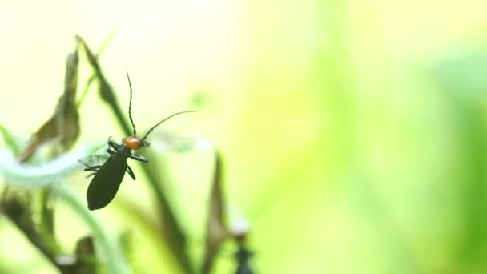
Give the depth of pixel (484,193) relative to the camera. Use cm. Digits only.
22.6
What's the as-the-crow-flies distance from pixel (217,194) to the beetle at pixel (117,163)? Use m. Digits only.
0.019
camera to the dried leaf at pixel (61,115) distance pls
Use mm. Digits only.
158
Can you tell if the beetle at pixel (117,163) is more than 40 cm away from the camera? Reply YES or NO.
NO
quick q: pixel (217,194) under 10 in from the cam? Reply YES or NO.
YES
